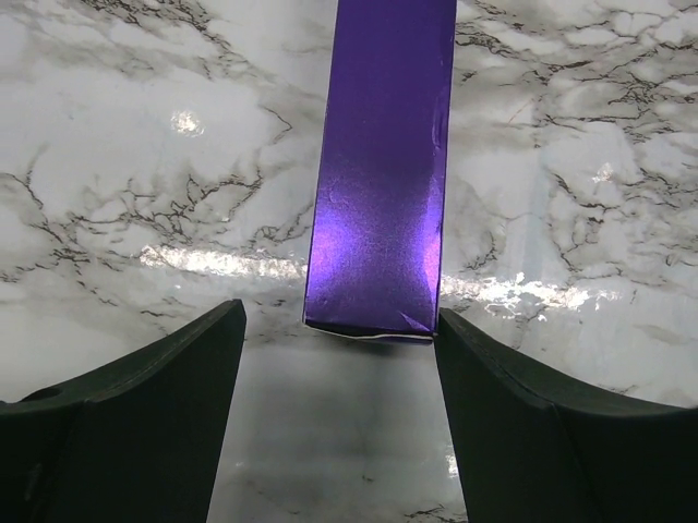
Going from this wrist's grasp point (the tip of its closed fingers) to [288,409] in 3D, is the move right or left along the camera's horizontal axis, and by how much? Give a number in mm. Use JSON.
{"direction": "left", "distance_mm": 18}

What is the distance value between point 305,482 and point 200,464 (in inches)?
2.41

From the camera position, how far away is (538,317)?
17.7cm

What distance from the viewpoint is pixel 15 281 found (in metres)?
0.168

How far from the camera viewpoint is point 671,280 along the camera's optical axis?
0.182m

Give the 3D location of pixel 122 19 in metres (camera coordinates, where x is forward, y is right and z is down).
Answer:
(0.187, -0.102, -0.110)

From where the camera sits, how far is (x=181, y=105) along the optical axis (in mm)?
183

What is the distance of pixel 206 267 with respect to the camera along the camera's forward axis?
6.80 inches

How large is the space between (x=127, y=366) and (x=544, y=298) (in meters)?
0.156

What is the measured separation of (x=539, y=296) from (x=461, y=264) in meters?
0.035

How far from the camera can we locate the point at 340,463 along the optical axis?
16.4 cm

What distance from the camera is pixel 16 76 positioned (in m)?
0.181

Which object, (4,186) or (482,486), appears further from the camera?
(4,186)

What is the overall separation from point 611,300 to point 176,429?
173mm

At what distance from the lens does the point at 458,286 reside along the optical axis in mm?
177

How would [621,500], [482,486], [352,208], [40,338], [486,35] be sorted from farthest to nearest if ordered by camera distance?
1. [486,35]
2. [40,338]
3. [352,208]
4. [482,486]
5. [621,500]

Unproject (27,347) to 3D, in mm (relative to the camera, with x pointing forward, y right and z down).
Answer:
(165, -126, 31)

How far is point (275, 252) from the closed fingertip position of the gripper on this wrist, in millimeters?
44

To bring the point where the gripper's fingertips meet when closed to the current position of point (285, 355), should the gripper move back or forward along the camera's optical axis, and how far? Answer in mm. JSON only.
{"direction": "forward", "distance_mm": 20}

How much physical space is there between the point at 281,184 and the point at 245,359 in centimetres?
7.3

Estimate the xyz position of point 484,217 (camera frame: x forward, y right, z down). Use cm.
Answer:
(18.2, 5.7, -2.1)

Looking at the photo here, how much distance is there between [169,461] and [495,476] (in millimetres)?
72

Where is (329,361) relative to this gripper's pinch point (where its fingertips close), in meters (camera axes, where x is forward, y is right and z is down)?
(0.021, -0.002, 0.019)

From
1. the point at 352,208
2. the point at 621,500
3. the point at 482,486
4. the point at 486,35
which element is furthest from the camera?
the point at 486,35

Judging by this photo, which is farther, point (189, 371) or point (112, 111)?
point (112, 111)

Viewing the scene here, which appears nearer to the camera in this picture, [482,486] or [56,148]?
[482,486]

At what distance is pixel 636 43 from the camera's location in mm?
199
